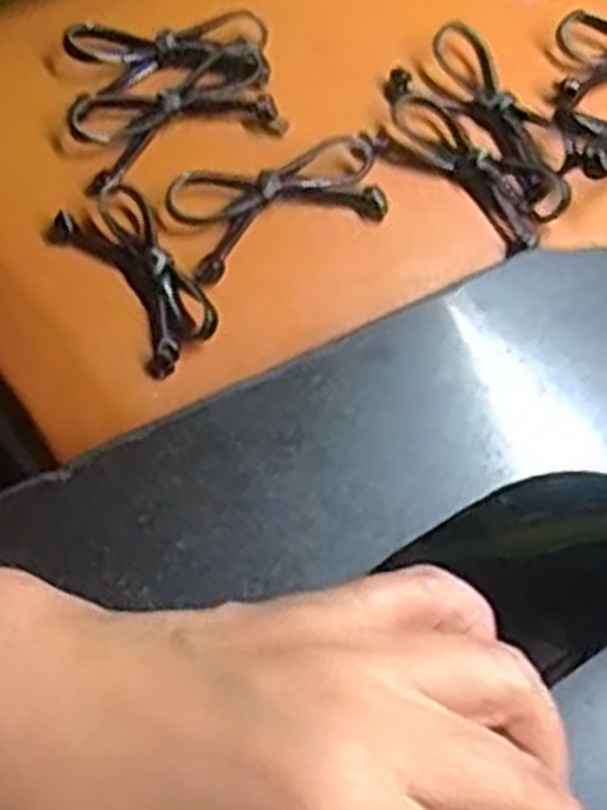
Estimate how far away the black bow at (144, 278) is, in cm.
39.1
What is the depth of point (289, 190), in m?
0.40
